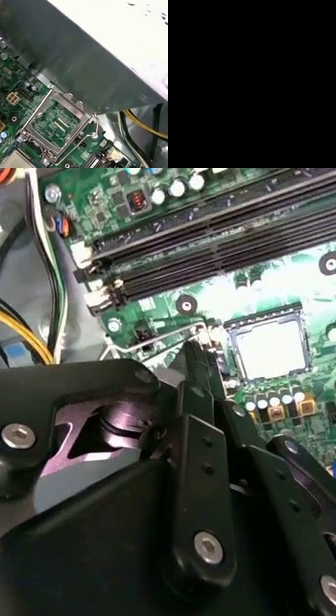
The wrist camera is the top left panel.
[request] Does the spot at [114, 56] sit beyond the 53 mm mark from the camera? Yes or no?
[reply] yes
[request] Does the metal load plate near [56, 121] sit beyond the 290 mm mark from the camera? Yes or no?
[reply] no
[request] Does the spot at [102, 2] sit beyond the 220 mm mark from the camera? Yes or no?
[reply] no
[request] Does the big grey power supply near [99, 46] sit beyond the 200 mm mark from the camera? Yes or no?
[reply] no
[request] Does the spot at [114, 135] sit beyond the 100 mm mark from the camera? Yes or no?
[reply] yes
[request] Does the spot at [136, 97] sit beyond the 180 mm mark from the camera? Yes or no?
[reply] no
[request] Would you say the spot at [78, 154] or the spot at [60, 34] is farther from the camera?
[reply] the spot at [78, 154]
